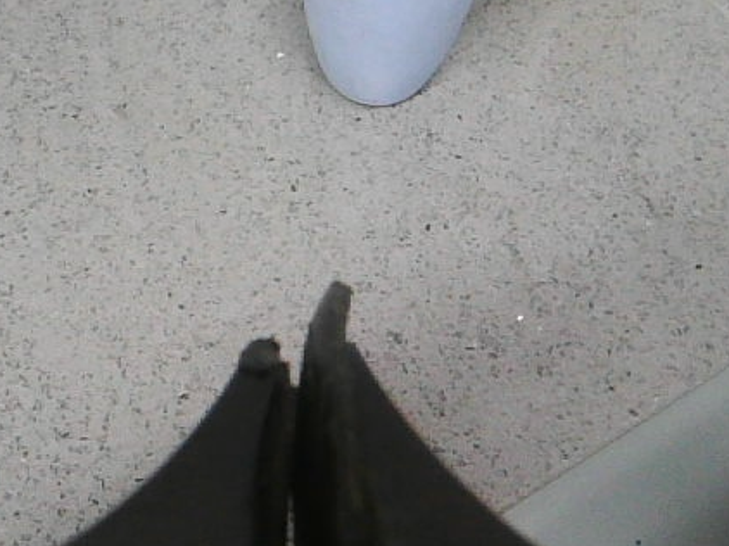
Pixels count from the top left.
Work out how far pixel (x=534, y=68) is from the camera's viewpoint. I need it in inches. 16.1 inches
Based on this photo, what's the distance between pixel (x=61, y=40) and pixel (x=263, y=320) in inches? 6.9 inches
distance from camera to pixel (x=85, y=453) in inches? 12.9 inches
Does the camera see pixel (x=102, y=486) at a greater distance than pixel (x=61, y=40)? no
